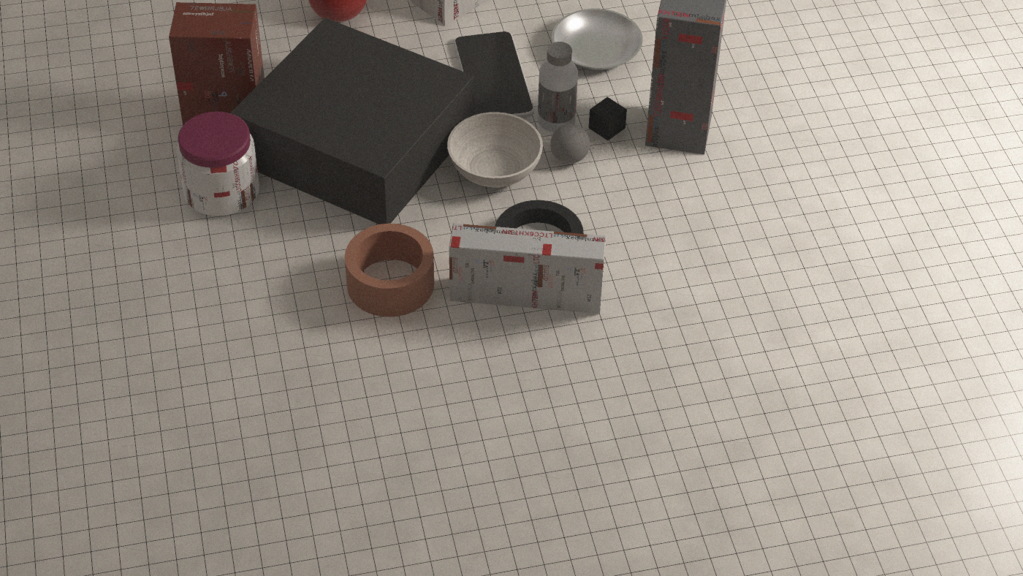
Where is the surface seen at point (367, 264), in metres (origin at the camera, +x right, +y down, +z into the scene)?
(-0.166, -0.027, 2.138)

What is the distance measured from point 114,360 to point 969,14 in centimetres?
120.9

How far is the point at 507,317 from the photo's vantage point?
82.42 inches

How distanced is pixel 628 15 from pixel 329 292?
61.4 centimetres

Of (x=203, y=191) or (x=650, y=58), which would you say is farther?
(x=650, y=58)

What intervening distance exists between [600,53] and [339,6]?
13.42 inches

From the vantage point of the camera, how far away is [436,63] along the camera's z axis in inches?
88.87

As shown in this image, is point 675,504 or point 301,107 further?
point 301,107

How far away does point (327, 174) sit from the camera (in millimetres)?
2173

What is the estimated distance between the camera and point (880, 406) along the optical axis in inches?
79.37

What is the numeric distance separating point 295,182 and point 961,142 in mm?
820

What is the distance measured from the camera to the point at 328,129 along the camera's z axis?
217.7 centimetres

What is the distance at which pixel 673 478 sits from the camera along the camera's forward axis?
194.7 centimetres

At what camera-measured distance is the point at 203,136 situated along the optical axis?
214.7cm

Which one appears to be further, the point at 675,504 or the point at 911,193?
the point at 911,193

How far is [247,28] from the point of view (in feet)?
7.15

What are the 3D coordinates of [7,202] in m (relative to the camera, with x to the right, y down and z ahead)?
(-0.598, -0.102, 2.204)
